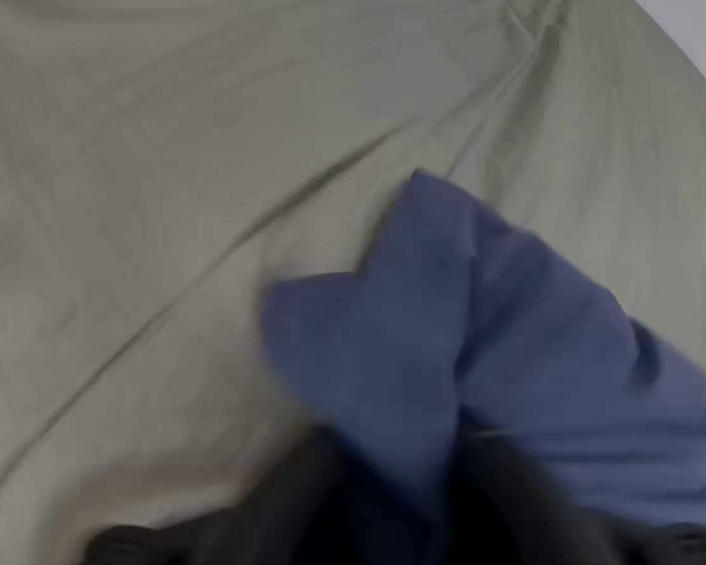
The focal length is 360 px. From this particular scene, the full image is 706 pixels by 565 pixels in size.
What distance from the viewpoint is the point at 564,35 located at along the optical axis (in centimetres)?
21.7

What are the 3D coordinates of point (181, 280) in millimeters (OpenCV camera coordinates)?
(-49, 0, 96)

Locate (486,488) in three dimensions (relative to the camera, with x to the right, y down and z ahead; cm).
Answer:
(2.6, 4.3, 6.4)

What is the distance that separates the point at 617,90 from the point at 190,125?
314 mm

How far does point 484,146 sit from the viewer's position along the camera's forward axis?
14.7cm

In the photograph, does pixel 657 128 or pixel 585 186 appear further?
pixel 657 128

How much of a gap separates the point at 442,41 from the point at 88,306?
0.638ft

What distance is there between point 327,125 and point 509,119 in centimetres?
9.5

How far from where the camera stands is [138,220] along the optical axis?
9.6 centimetres

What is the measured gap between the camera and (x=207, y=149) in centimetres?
10.8

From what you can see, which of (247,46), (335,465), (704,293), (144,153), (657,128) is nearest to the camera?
(335,465)

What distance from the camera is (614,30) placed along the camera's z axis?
0.286 metres

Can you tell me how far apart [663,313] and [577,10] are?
332 mm

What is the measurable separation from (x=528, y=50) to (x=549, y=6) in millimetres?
125

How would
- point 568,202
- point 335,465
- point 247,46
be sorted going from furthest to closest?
point 568,202 → point 247,46 → point 335,465

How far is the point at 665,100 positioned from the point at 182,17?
0.459m

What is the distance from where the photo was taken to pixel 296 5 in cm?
13.8

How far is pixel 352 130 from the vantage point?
127mm

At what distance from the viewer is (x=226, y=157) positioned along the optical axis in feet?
0.358

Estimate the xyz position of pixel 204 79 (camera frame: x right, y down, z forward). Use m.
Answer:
(-0.057, -0.073, 0.114)

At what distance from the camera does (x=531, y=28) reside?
0.200 m

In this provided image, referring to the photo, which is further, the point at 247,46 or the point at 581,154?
the point at 581,154

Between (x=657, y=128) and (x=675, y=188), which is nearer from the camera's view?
(x=675, y=188)
